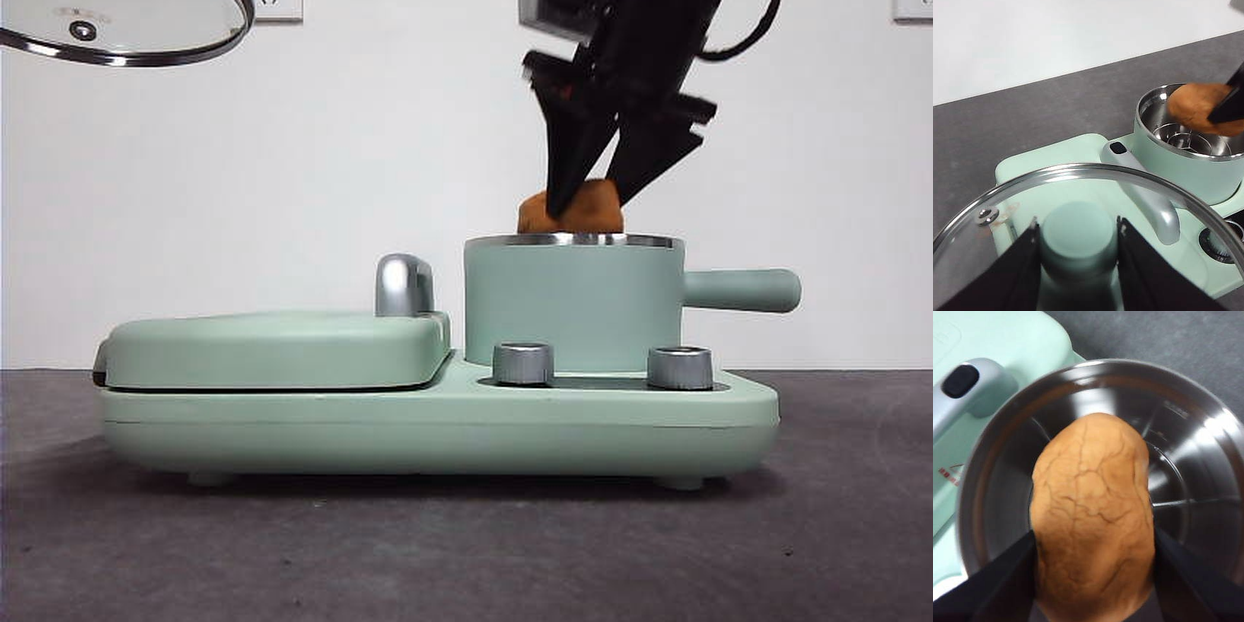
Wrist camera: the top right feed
1. Estimate how far the surface at (1080, 102) lies from the surface at (1065, 94) in the physical scene. I need it in inches.
About 1.9 inches
2. the camera and the potato at (1197, 106) less than 7 inches apart? Write 1 for yes and 0 for no.
0
3. Of the two, the surface at (1122, 215) and the surface at (1065, 94), which one is farther back?
The surface at (1065, 94)
4. closest to cam between the surface at (987, 144) and the surface at (1235, 18)?
The surface at (987, 144)
5. How much extra distance from the camera does the surface at (1213, 2) have compared with the surface at (1030, 264)? I need it in inches.
About 29.6 inches
6. Quick one: depth of the surface at (1080, 102)? I need it in inches.
About 26.7 inches
